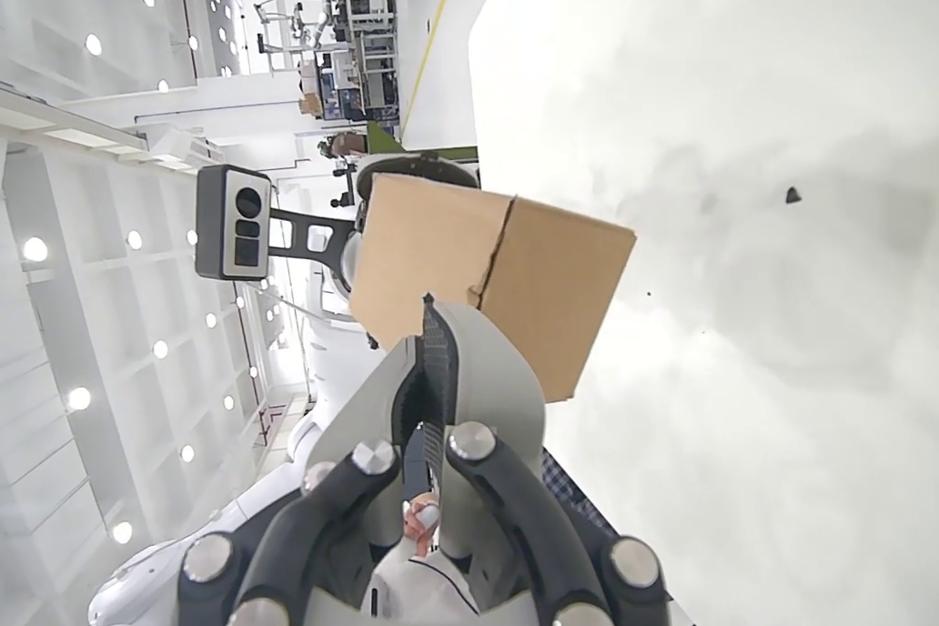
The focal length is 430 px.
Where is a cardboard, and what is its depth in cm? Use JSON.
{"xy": [544, 270], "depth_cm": 15.2}
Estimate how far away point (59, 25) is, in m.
3.684
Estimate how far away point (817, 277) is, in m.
0.185
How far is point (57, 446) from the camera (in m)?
3.669
